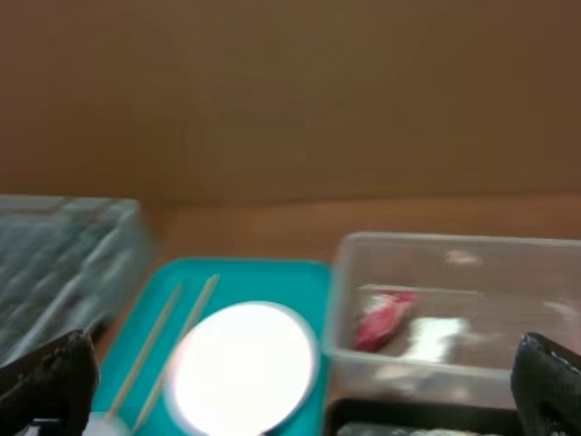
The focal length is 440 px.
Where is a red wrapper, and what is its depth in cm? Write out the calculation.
Location: (391, 305)
Endpoints: (365, 312), (400, 328)
Apparent span = sqrt((400 - 365)**2 + (328 - 312)**2) = 38 px
Actual span ~ 5.0 cm
Depth = focal length * actual span / apparent span = 440 * 5.0 / 38 = 57.9 cm
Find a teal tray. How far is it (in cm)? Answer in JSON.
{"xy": [289, 283], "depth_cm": 66.5}
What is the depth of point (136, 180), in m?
0.833
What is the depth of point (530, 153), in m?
0.698
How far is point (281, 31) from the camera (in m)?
0.617
